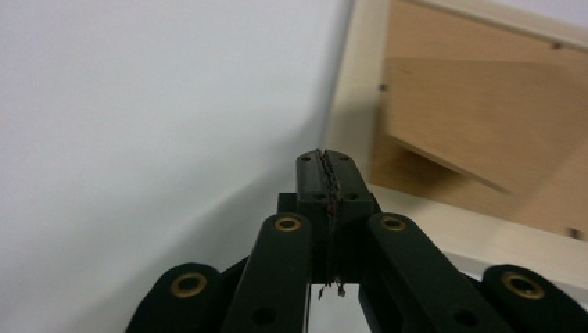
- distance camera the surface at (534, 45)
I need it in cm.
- The surface at (534, 45) sits about 22.9 cm away.
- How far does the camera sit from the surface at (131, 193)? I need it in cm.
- Approximately 13.8 cm.
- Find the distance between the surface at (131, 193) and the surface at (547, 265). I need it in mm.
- Somewhere around 202 mm.
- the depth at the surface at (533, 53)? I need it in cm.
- 22.3 cm or so.
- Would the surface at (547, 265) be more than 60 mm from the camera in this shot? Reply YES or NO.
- YES
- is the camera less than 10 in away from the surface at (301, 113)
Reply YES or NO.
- YES
